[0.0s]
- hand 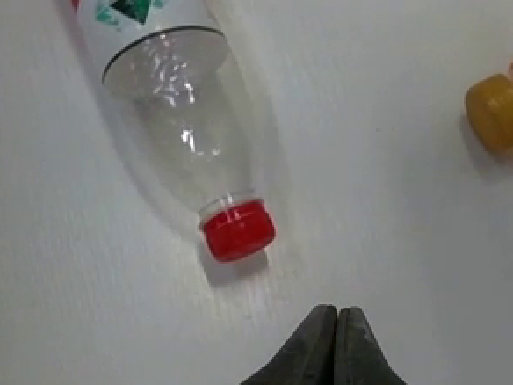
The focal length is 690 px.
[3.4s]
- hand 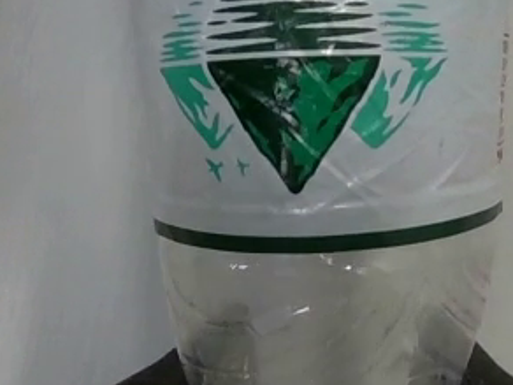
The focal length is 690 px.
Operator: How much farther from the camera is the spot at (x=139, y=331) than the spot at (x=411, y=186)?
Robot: 125 mm farther.
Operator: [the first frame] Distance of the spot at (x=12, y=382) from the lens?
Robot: 332 mm, roughly.
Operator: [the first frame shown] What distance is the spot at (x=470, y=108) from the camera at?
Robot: 379 mm or so.
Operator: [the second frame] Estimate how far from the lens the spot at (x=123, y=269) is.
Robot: Maybe 217 mm.
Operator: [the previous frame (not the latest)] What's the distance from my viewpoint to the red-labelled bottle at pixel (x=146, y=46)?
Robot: Close to 327 mm.
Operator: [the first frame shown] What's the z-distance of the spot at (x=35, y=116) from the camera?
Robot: The camera is 373 mm from the spot at (x=35, y=116).
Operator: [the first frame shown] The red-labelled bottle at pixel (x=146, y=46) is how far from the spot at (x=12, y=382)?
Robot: Approximately 166 mm.
